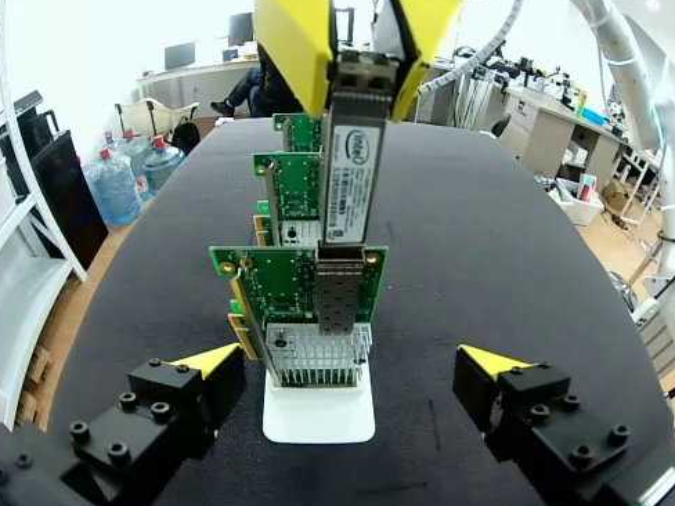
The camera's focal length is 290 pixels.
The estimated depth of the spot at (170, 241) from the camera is 31.6 centimetres.
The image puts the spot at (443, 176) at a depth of 45.3 centimetres.
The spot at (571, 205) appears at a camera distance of 153.3 centimetres.
